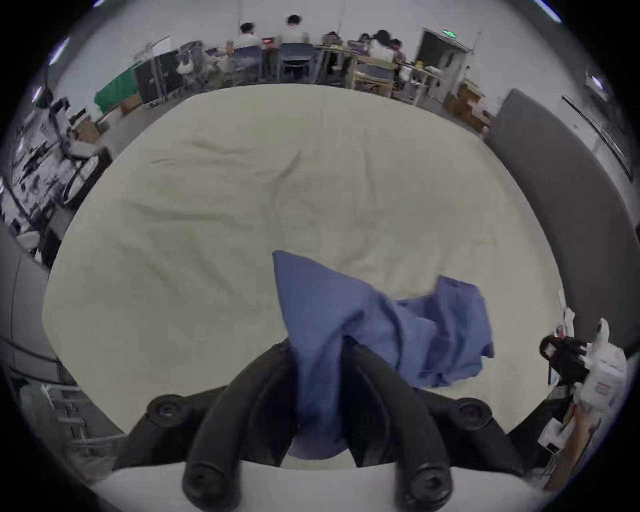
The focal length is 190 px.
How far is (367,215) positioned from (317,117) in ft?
1.46

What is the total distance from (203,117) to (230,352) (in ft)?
2.68

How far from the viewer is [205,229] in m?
0.29

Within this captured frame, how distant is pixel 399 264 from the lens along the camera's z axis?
0.960ft

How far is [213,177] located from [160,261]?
21.1 centimetres

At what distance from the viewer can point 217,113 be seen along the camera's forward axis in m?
0.53

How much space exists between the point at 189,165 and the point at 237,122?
252 millimetres

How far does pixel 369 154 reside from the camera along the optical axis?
0.44 meters

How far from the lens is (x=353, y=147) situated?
442mm

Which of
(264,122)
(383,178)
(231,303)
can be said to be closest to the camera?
(231,303)

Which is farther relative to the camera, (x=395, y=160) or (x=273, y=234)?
(x=395, y=160)

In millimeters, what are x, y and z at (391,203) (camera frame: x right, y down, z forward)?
(143, -109, 356)

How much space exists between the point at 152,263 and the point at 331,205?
13.57 inches

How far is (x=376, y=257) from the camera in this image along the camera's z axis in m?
0.29

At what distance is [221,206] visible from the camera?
31.5cm

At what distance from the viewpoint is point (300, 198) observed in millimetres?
338

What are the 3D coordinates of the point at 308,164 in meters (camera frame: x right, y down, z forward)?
(-0.025, -0.205, 0.388)

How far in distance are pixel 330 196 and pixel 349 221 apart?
0.07 m

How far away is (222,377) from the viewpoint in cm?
19.4

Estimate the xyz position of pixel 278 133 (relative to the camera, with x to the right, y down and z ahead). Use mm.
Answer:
(-116, -345, 449)

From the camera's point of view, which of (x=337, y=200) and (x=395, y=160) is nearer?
(x=337, y=200)

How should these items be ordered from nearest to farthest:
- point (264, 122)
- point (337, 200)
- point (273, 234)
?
point (273, 234)
point (337, 200)
point (264, 122)

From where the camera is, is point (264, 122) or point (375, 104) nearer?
point (264, 122)
